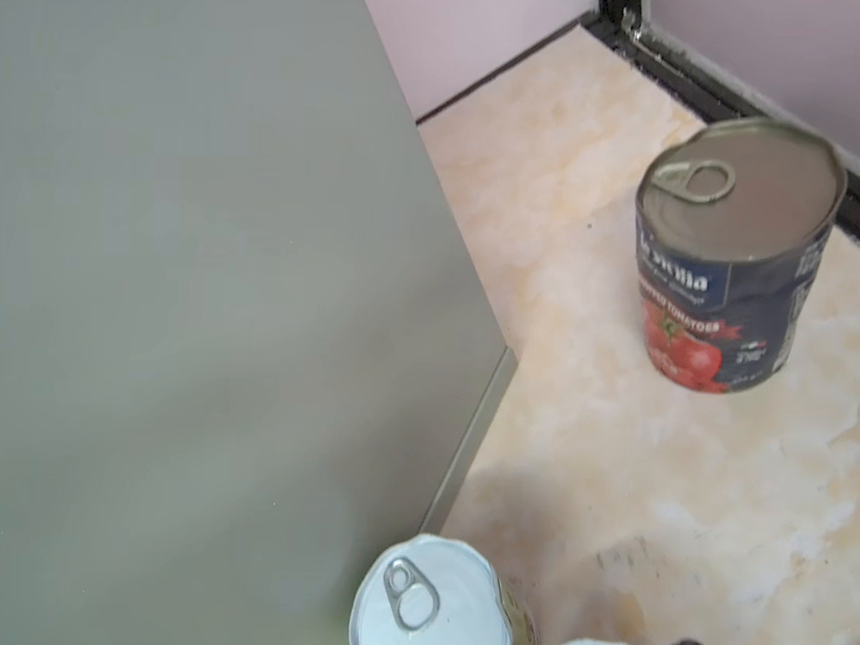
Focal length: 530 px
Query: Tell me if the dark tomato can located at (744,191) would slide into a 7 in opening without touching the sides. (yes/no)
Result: Yes
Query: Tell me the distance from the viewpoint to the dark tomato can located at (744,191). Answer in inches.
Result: 8.6 in from the camera.
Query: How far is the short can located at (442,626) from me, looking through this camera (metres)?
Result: Maybe 0.227 m.
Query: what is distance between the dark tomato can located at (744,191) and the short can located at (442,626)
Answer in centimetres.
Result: roughly 21.4 cm
